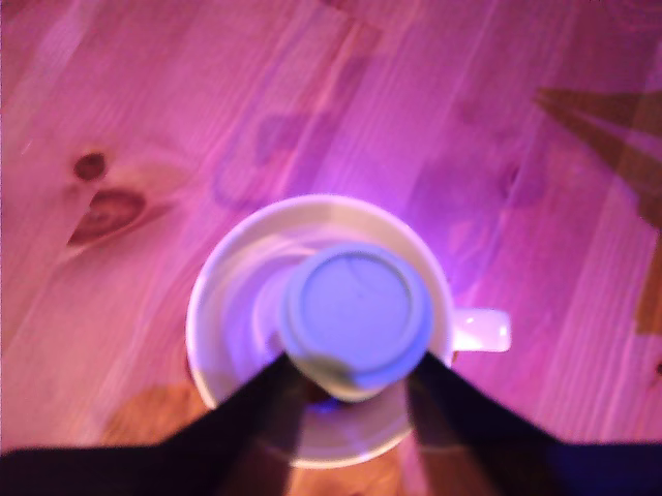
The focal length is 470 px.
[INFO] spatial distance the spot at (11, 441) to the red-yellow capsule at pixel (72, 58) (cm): not in frame
[INFO] capsule pixel: (354, 315)
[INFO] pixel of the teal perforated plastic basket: not visible
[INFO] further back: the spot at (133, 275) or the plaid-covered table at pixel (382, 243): not in view
